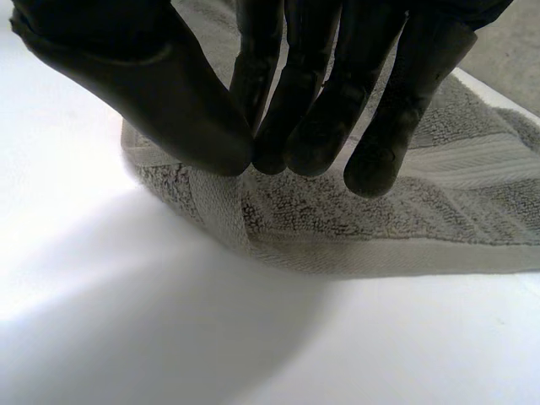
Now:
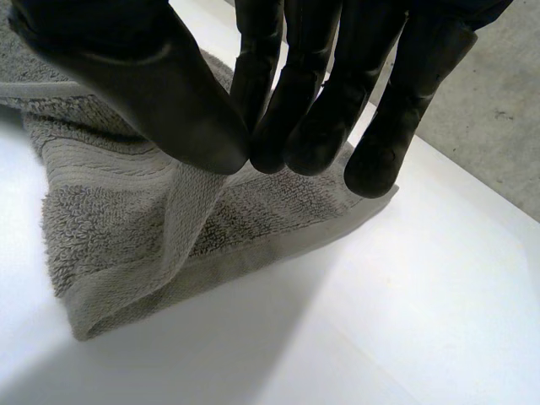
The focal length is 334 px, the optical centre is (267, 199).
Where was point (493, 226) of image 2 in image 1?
out of view
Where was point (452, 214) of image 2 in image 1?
out of view
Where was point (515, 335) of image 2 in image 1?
out of view
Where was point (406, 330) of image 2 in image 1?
out of view
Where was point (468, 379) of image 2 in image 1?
out of view
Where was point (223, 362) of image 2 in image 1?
out of view
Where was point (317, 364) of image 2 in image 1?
out of view
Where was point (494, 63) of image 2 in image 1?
out of view
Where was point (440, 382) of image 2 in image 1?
out of view
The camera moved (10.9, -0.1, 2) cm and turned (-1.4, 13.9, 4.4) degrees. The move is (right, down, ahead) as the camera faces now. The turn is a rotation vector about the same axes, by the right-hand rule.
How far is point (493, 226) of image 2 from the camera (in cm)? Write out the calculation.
Match in image 1: out of view, so can't triangulate
Depth ≈ 43.4 cm
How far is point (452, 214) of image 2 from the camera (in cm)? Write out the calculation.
Match in image 1: out of view, so can't triangulate
Depth ≈ 39.2 cm
